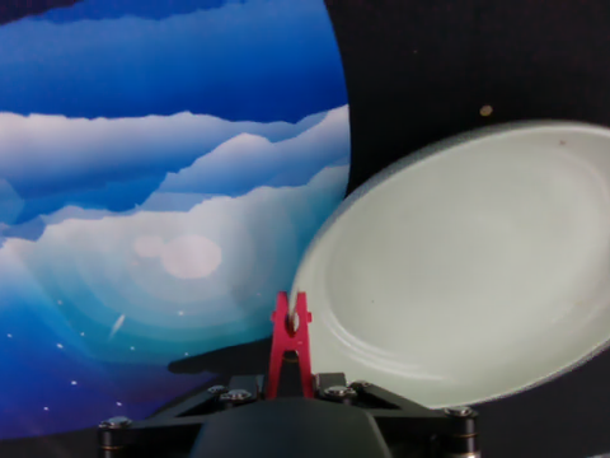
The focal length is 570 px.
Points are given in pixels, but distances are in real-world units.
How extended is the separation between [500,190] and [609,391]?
0.890 feet

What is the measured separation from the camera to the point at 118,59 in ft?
0.698

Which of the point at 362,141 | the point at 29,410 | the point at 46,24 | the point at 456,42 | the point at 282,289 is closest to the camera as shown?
the point at 46,24

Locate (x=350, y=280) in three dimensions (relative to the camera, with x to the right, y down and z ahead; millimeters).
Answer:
(23, 26, 286)

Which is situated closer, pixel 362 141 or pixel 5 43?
pixel 5 43

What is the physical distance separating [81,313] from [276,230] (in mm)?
111

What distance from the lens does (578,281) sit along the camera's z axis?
30.8 centimetres

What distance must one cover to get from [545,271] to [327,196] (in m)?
0.127

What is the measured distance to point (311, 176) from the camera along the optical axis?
10.37 inches

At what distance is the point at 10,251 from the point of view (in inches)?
10.27

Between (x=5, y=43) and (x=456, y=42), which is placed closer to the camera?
(x=5, y=43)

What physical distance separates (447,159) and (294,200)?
0.072m

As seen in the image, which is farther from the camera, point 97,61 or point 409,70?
point 409,70

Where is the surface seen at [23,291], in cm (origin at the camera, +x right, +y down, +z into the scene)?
(-13.8, 3.1, 27.8)

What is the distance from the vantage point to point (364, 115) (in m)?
0.247

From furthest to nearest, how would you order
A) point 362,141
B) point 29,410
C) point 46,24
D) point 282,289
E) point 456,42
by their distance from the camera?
point 29,410 → point 282,289 → point 362,141 → point 456,42 → point 46,24

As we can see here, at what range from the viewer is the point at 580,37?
24.1cm

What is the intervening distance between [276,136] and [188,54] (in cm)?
5.1

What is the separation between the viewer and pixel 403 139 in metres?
0.259

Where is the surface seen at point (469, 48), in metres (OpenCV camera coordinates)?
(0.066, -0.073, 0.235)

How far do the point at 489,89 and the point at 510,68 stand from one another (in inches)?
0.45

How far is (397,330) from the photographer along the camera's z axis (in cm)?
32.1

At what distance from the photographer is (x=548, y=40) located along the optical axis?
239 millimetres
